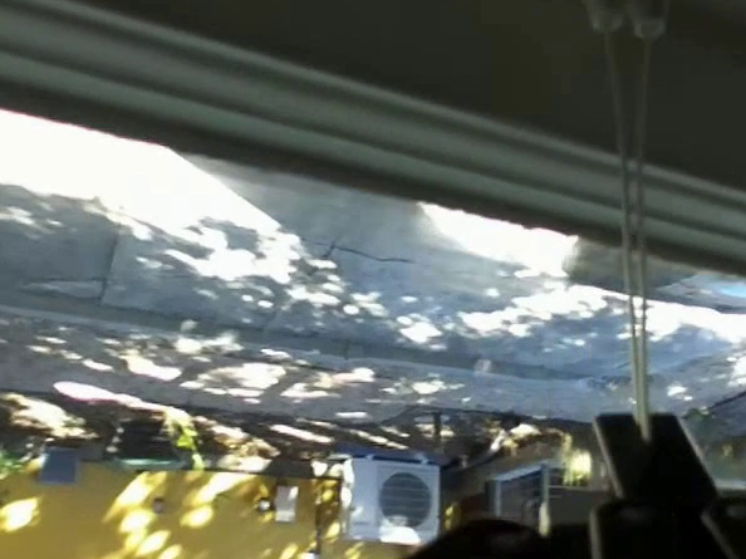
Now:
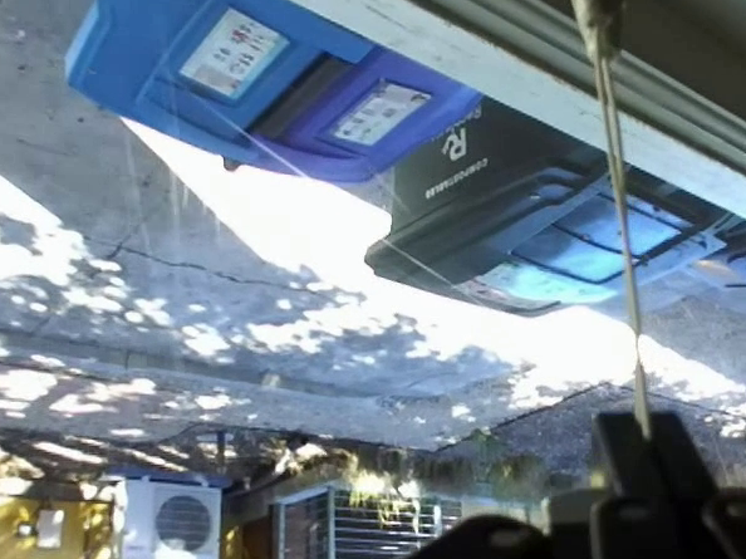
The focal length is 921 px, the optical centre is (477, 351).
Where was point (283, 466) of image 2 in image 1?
[498, 445]
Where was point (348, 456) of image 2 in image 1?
[561, 435]
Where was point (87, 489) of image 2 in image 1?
[318, 466]
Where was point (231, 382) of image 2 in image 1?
[444, 368]
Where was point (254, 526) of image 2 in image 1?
[471, 503]
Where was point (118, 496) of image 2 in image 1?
[346, 473]
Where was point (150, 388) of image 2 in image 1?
[369, 376]
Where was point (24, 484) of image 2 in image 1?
[263, 462]
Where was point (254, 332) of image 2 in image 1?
[464, 319]
